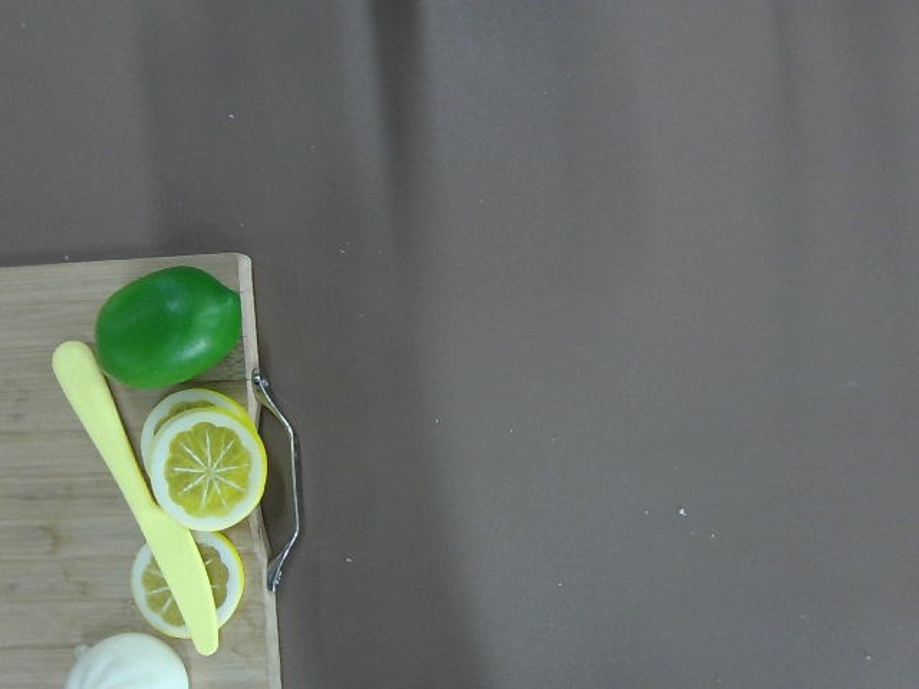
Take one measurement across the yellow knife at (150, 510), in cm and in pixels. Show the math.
Physical span ≈ 16.8 cm
Opposite edges: (64, 342), (217, 638)
Span in the image = √((217 − 64)² + (638 − 342)²) = 333 px
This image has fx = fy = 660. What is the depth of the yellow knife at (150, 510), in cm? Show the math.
Depth = focal length × physical span ÷ span in the image = 660 × 16.8 ÷ 333 = 33.3 cm
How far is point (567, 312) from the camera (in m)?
0.343
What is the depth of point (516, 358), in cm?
34.5
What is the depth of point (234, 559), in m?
0.337
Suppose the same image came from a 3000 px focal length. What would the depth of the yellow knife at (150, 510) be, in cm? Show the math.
Depth = focal length × physical span ÷ span in the image = 3000 × 16.8 ÷ 333 = 151.4 cm
